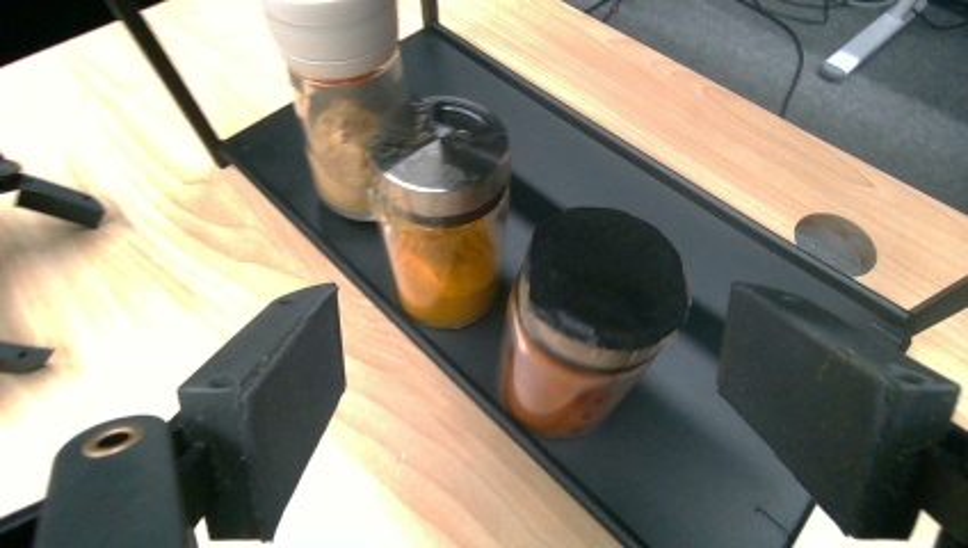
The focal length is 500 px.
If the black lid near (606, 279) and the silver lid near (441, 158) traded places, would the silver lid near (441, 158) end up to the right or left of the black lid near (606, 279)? right
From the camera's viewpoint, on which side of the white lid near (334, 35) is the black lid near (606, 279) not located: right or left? left
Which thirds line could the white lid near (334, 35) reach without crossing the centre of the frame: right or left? left
